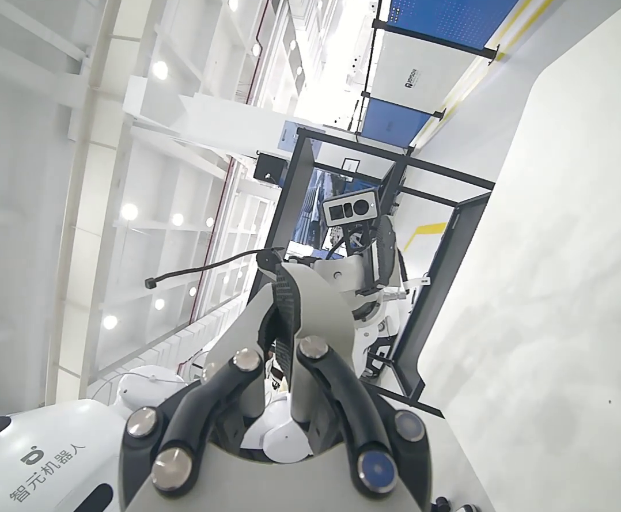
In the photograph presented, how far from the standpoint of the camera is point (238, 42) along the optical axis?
4.144 metres

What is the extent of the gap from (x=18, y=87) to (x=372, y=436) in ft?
11.776

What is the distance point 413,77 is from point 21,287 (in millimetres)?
4973

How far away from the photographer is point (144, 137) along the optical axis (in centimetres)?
305.2

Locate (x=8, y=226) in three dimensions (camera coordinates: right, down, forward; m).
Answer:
(-2.827, -0.287, 2.262)

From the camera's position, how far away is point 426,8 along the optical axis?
2.544 meters

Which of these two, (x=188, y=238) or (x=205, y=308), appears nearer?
(x=188, y=238)

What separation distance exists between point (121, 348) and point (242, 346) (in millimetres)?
4630

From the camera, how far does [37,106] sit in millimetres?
2272

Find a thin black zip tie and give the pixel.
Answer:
[200, 269]

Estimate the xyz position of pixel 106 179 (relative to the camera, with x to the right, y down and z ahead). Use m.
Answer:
(-2.082, -0.766, 2.639)

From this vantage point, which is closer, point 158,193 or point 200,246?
point 158,193

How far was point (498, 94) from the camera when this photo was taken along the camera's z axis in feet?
8.197

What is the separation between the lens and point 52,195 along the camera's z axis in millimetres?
2588

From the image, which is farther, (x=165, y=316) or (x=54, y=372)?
(x=165, y=316)

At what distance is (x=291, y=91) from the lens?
561.0 cm

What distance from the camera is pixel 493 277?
1.485ft

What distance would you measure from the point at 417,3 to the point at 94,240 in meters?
3.837
